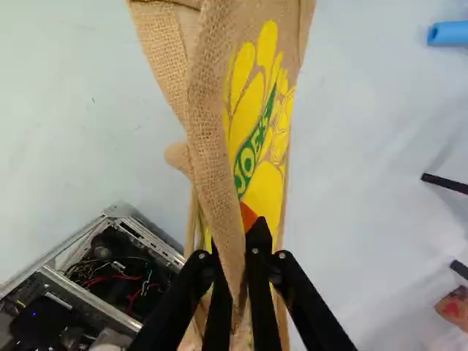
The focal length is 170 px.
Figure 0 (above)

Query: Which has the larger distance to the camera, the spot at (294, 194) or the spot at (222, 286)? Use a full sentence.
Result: Given the spot at (294, 194) and the spot at (222, 286), the farther one from the lens is the spot at (294, 194).
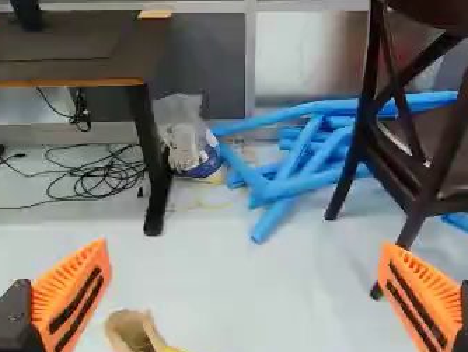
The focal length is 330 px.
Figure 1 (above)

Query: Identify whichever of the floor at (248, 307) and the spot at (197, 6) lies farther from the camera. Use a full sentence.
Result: Of the floor at (248, 307) and the spot at (197, 6), the one with the larger depth is the spot at (197, 6).
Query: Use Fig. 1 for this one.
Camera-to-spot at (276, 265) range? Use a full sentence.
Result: Looking through the camera, the spot at (276, 265) is about 1.176 metres away.
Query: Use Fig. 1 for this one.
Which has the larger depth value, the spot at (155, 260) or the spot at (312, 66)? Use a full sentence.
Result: Given the spot at (155, 260) and the spot at (312, 66), the farther one from the lens is the spot at (312, 66).
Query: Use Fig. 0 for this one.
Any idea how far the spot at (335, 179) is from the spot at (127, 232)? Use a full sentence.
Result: The vector from the spot at (335, 179) to the spot at (127, 232) has a length of 0.724 metres.
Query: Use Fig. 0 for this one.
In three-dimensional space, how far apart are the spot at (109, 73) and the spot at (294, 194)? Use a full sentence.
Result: The spot at (294, 194) lies at a distance from the spot at (109, 73) of about 0.712 metres.
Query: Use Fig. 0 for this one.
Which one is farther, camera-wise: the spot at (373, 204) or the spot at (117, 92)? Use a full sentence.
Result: Seen from the camera, of the spot at (373, 204) and the spot at (117, 92) the further one is the spot at (373, 204).
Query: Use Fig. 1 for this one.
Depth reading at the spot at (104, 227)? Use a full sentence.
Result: From the lens, the spot at (104, 227) is about 1.333 metres away.
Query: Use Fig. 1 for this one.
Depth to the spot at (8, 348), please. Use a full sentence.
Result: Seen from the camera, the spot at (8, 348) lies at a depth of 0.111 metres.
